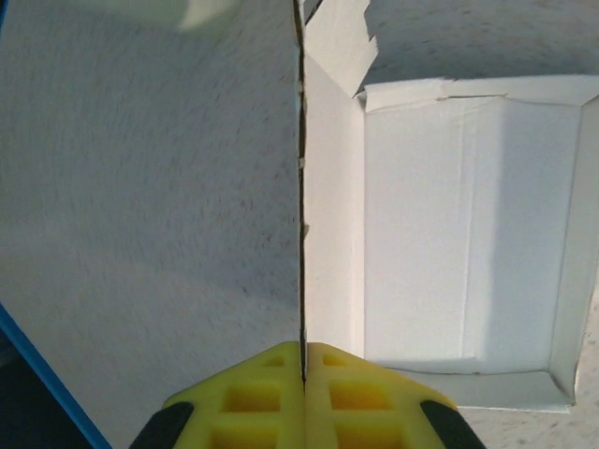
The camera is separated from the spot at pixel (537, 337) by 9.8in.
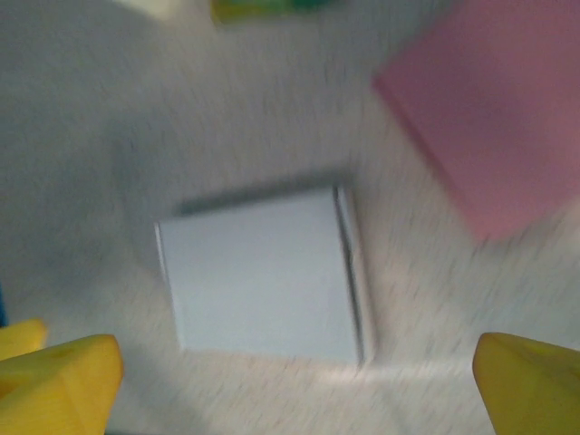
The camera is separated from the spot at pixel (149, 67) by 15.1in.
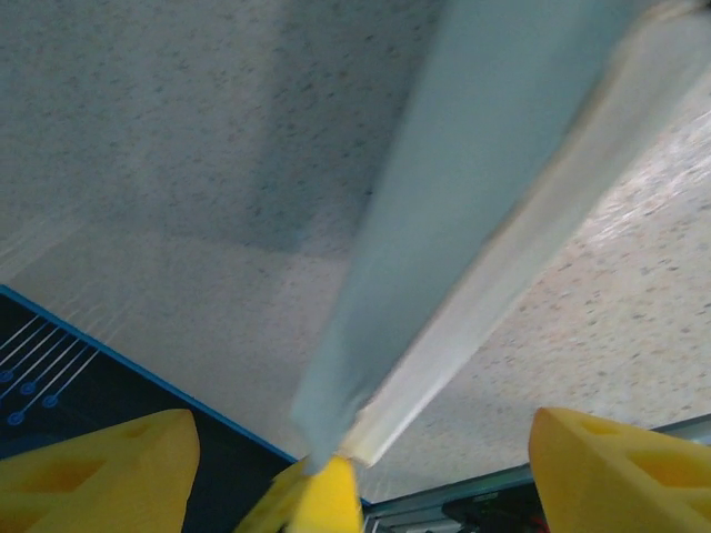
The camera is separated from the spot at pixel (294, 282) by 13.6in.
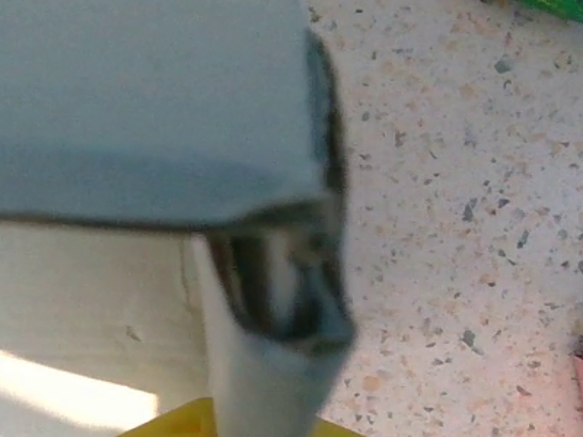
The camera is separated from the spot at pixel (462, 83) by 5.7in.
